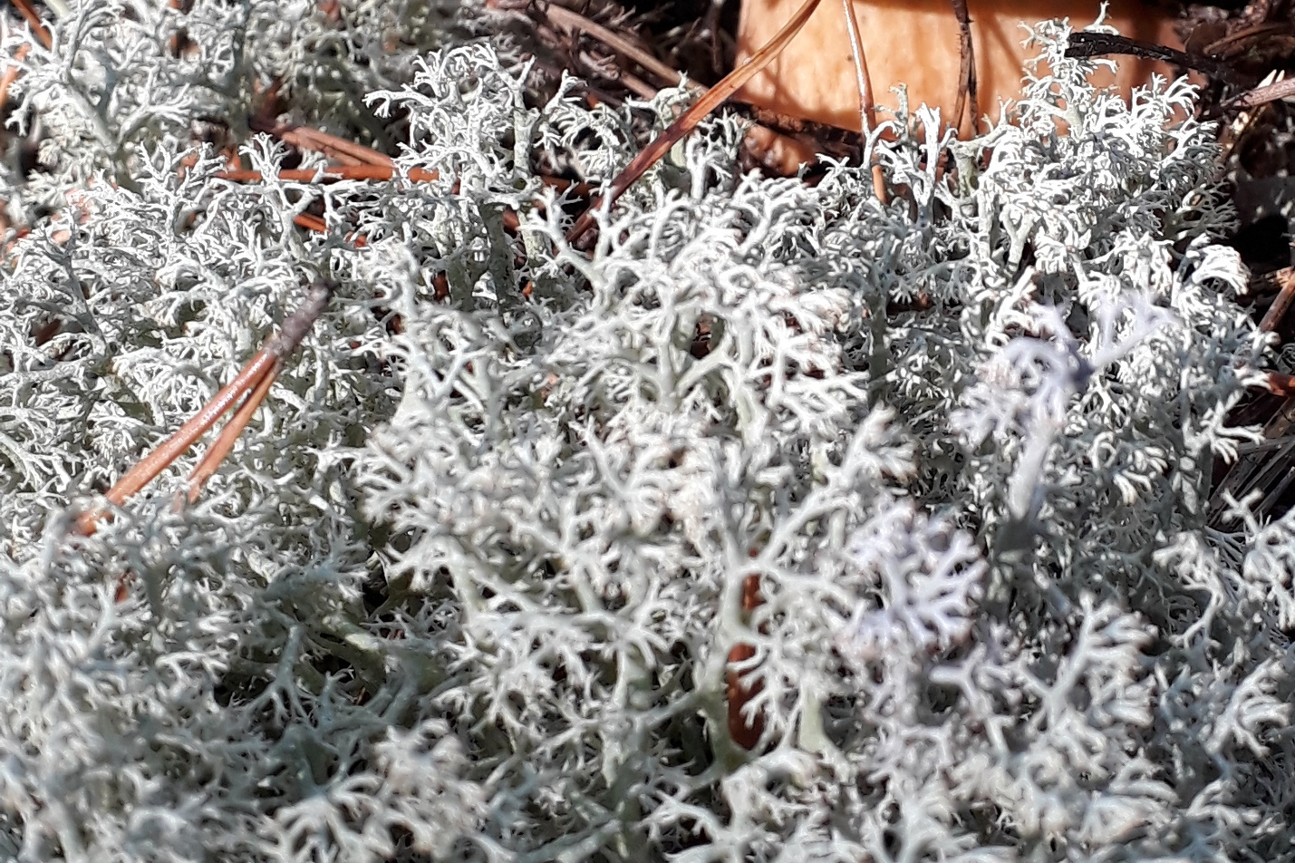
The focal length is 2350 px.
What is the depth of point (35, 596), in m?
0.200
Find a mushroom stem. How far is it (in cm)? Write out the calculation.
Location: (942, 39)
Opposite edges: (744, 59), (1157, 9)
Apparent span = √((1157 - 744)² + (59 - 9)²) = 416 px
Actual span ≈ 5.0 cm
Depth = focal length · actual span / apparent span = 2350 · 5.0 / 416 = 28.2 cm
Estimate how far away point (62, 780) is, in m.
0.190
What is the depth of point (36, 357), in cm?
23.6
